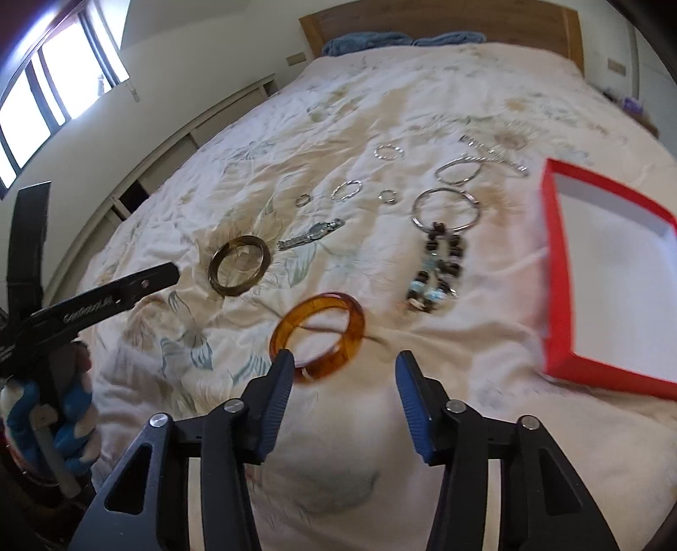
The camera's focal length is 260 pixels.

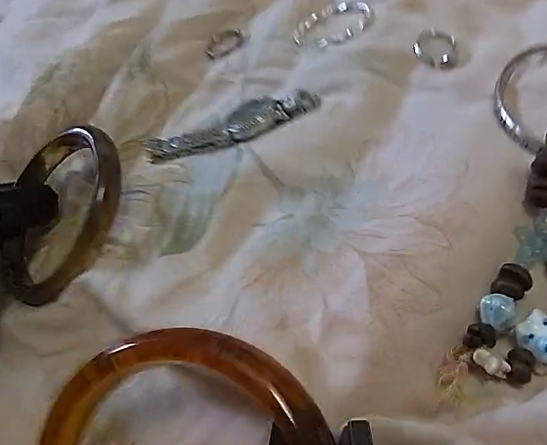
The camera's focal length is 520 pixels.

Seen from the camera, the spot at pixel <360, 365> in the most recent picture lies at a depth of 5 inches.
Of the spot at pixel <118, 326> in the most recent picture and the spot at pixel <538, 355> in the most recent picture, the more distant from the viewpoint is the spot at pixel <118, 326> in the most recent picture.
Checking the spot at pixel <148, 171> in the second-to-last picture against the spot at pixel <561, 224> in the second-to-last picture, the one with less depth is the spot at pixel <561, 224> in the second-to-last picture.
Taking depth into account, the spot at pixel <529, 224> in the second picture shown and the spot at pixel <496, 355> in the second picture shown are 2 inches apart.
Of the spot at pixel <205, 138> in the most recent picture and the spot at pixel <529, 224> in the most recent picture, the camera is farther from the spot at pixel <205, 138> in the most recent picture.
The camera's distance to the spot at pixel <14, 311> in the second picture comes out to 8 inches.
